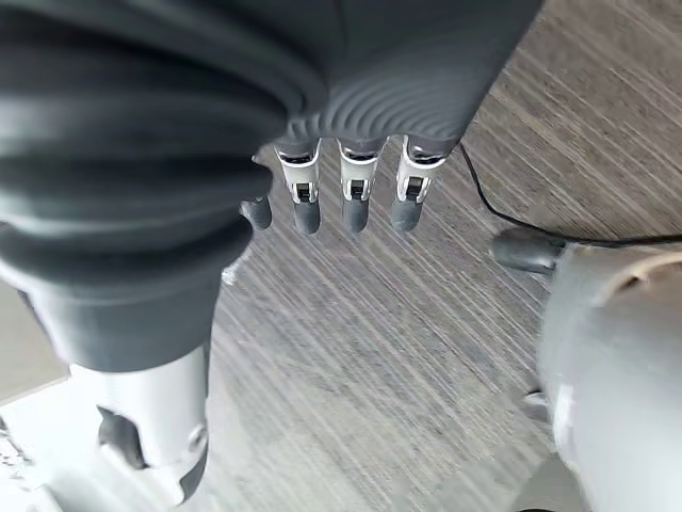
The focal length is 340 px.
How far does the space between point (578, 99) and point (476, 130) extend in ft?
0.444

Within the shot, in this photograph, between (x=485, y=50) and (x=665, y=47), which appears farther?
(x=665, y=47)

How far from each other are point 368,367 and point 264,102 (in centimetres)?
75.4

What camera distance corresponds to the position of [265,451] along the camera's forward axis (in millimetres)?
1070

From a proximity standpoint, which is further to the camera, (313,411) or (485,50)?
(313,411)

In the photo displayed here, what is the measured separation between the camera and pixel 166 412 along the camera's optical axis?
2.69 inches

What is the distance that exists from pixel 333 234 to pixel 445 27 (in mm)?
655

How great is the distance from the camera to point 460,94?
8.6 cm

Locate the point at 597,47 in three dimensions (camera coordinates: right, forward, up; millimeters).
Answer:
(378, 463, 313)

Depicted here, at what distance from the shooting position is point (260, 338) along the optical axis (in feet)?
3.067

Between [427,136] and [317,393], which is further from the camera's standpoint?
[317,393]

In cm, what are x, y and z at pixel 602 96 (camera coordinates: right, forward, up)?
(39.0, 47.1, 24.7)

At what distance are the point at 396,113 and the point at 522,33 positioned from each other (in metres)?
0.030

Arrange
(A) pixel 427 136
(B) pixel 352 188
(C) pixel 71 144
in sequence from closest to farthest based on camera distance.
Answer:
1. (C) pixel 71 144
2. (A) pixel 427 136
3. (B) pixel 352 188

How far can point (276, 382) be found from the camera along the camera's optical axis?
94.8 centimetres

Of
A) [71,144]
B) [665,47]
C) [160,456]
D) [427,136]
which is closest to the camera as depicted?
[71,144]

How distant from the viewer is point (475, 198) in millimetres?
567

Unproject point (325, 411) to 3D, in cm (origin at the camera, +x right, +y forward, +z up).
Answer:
(0.1, 87.7, -36.0)

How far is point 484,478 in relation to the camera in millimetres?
692

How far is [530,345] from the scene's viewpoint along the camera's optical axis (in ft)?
1.906

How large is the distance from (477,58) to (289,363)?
2.899 ft

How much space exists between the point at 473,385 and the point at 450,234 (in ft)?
0.976

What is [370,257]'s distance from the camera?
68.7 cm
